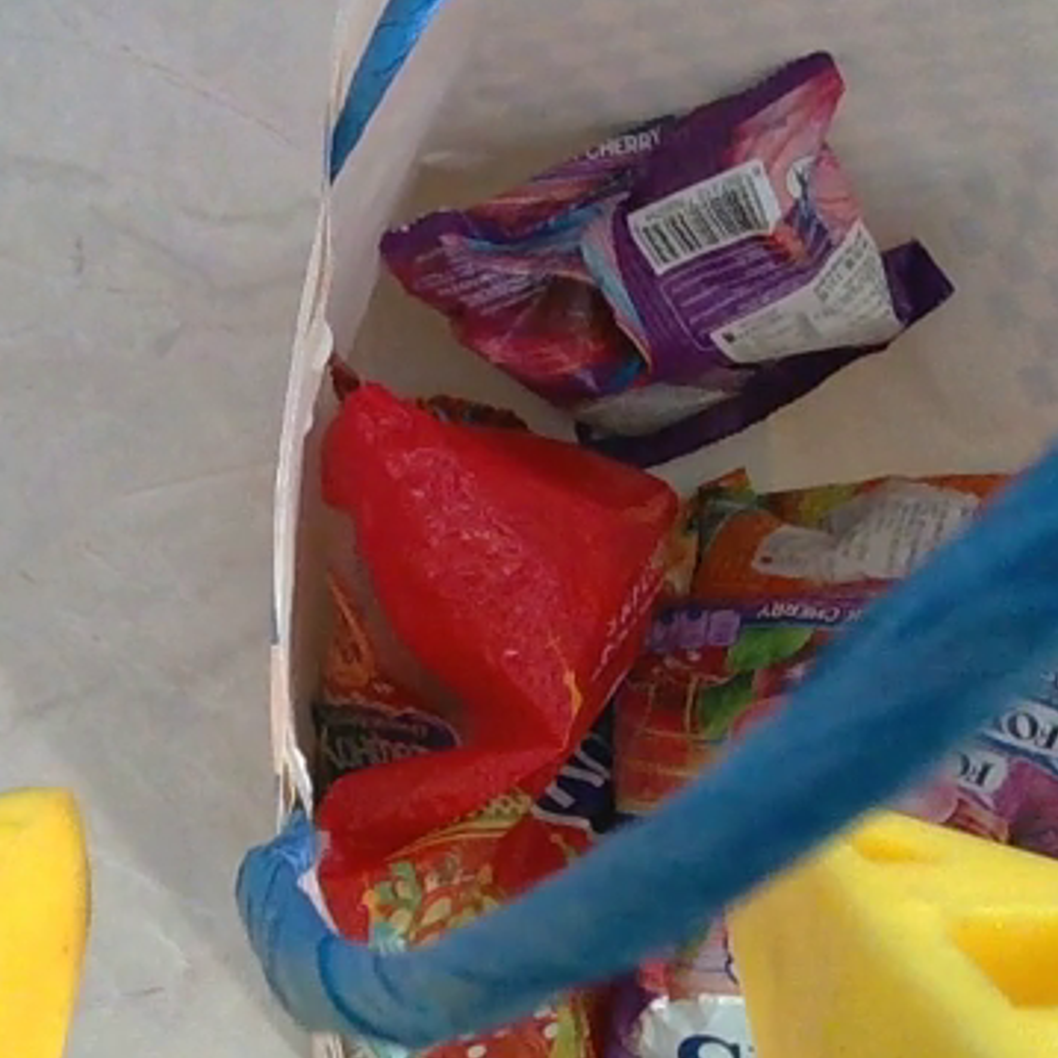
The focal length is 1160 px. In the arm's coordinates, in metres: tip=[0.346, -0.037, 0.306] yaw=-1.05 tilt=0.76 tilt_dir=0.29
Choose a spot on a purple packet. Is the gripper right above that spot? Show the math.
Purple packet: pixel (688, 275)
Going straight down, the gripper lands at: (213, 774)
Error right in the picture ≈ 0.108 m
Error up in the picture ≈ 0.122 m
Picture right, in the arm's axes = (cos(yaw), sin(yaw)) = (cos(-1.05), sin(-1.05)) = (0.498, -0.867)
Picture up, in the arm's axes = (-sin(yaw), cos(yaw)) = (0.867, 0.498)
Move = error right × picture right + error up × picture up = 0.108 × (0.498, -0.867) + 0.122 × (0.867, 0.498) = (0.160, -0.033) m
New position = tip + move = (0.346, -0.037) + (0.160, -0.033) = (0.506, -0.070) m
Distance to move = √(0.160² + (-0.033)²) = 0.163 m
Lined up (within 0.02 m)? 0.163 ≥ 0.02, so no
